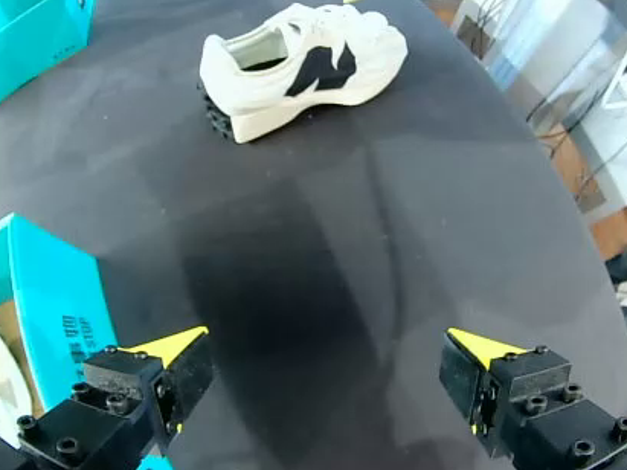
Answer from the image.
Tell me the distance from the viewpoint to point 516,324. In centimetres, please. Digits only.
32.5

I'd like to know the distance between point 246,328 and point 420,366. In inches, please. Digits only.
7.2

